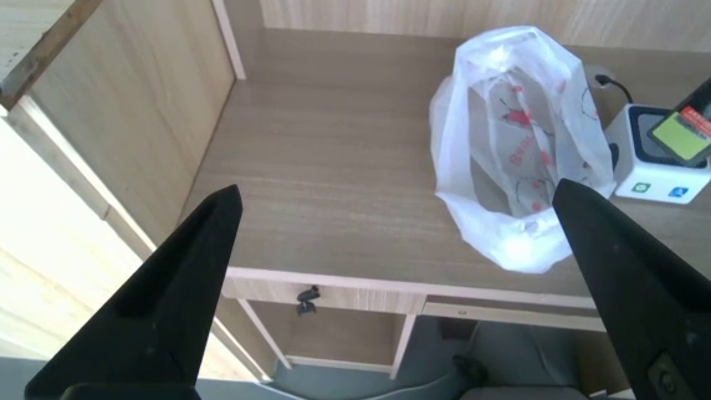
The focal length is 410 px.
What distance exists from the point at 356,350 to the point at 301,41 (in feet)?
2.269

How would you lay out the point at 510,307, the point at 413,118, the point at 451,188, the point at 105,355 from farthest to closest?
the point at 413,118 > the point at 510,307 > the point at 451,188 > the point at 105,355

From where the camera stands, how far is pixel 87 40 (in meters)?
0.339

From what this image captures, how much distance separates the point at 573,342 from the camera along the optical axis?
1.089 meters

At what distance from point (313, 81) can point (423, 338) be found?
75.0 cm

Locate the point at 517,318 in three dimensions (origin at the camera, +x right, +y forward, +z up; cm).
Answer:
(22.2, 56.7, -16.4)

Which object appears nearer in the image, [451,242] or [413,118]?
[451,242]

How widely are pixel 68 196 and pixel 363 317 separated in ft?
2.600

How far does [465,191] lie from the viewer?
1.577 feet

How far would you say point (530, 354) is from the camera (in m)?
1.073

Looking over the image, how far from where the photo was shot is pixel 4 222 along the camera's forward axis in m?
0.400

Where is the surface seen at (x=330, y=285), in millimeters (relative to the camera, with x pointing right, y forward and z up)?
(-30, 482, -100)

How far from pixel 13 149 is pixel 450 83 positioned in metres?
0.439

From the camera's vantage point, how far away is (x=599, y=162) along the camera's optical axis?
1.576 feet

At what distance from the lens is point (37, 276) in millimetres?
507

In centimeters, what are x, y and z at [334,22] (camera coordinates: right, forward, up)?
(-3.6, 72.2, 30.2)

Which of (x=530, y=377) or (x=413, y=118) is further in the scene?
(x=530, y=377)

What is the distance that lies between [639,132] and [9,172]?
2.143 feet

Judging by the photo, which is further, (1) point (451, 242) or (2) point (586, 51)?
(2) point (586, 51)

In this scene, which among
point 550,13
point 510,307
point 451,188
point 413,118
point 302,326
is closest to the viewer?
point 451,188

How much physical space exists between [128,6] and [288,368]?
35.45 inches

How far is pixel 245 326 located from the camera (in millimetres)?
783

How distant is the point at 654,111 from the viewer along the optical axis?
1.733 ft
